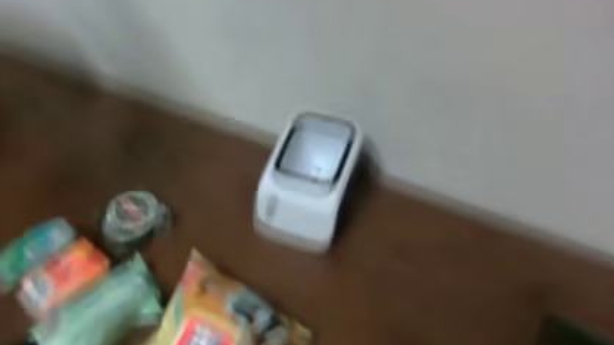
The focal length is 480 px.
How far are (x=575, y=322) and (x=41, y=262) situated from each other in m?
0.51

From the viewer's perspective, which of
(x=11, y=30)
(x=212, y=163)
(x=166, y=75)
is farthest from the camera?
(x=11, y=30)

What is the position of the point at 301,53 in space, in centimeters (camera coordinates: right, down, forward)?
(-0.7, -13.7, 56.0)

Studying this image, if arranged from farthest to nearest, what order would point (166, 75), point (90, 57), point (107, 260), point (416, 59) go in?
1. point (90, 57)
2. point (166, 75)
3. point (416, 59)
4. point (107, 260)

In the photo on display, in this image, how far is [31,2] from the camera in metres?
0.75

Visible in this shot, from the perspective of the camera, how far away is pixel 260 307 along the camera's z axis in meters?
0.40

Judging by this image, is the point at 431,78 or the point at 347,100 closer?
the point at 431,78

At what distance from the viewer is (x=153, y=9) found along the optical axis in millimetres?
631

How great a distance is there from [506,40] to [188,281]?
358 millimetres

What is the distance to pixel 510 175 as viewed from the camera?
520 mm

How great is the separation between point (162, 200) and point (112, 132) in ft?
0.55

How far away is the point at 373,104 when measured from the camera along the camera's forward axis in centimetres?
55.3

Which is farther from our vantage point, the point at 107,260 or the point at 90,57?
the point at 90,57

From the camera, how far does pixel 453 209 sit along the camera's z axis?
564mm

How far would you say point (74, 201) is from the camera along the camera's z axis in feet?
1.80

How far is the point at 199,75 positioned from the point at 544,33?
1.395 feet

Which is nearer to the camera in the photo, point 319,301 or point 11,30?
point 319,301

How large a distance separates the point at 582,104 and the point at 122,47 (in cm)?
59.7

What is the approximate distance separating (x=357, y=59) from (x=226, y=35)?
176 millimetres

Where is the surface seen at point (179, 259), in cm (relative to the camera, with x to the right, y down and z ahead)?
(-13.4, 9.1, 49.1)

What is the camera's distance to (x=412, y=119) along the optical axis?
21.30 inches

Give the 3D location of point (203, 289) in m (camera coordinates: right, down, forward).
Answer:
(-0.089, 0.101, 0.400)

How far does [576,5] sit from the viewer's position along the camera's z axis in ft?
1.32
